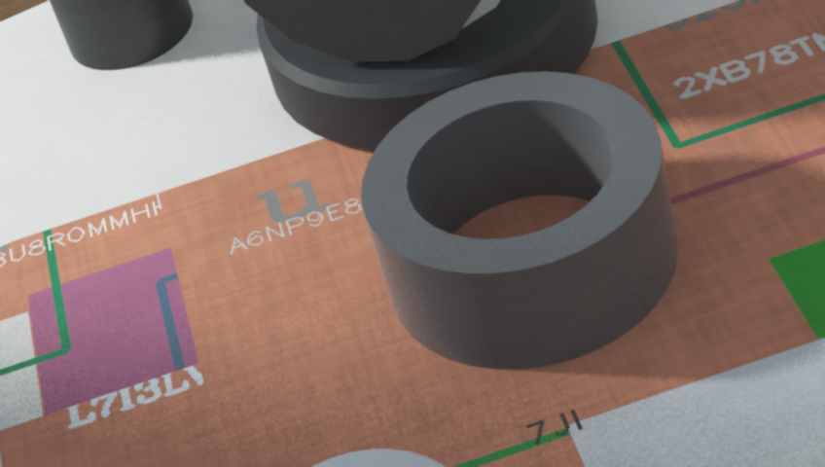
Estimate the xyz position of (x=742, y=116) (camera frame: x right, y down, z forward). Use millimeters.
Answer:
(131, -46, 775)

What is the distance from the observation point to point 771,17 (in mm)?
818

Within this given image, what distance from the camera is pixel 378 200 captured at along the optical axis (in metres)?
0.709

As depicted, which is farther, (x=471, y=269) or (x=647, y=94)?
(x=647, y=94)

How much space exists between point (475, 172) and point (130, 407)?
158 millimetres

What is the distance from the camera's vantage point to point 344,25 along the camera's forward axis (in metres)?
0.778

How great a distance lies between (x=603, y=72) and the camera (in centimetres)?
81.5

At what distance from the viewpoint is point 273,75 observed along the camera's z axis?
0.823m

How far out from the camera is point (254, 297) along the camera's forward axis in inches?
29.83

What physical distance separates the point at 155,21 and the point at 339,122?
13.0 centimetres

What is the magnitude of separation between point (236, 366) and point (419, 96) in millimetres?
134

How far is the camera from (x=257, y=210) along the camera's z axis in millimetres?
796

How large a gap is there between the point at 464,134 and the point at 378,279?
0.065 m

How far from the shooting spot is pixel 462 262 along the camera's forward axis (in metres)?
0.675

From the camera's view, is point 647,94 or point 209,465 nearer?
point 209,465

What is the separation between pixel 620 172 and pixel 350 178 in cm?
14.5

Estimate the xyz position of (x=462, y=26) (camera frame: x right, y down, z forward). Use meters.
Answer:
(0.020, -0.081, 0.762)

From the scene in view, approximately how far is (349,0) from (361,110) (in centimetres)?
4.8

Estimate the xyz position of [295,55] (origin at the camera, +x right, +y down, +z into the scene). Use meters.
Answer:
(-0.049, -0.073, 0.810)

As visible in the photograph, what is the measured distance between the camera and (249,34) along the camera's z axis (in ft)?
2.930
